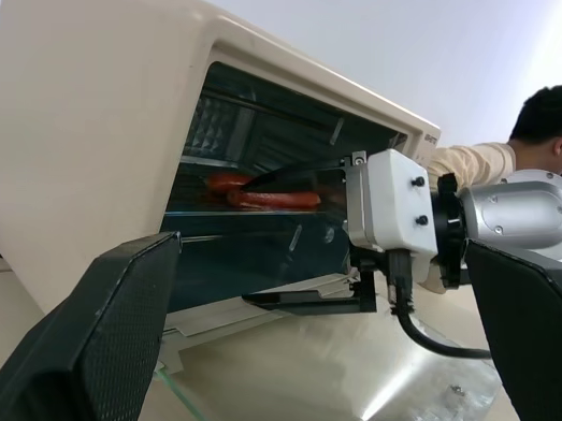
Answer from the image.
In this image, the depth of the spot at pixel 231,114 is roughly 46.5 cm.
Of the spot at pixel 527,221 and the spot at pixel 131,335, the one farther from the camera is the spot at pixel 527,221.
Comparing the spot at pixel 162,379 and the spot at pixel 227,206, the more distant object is the spot at pixel 227,206.
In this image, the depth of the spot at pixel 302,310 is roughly 26.9 cm.
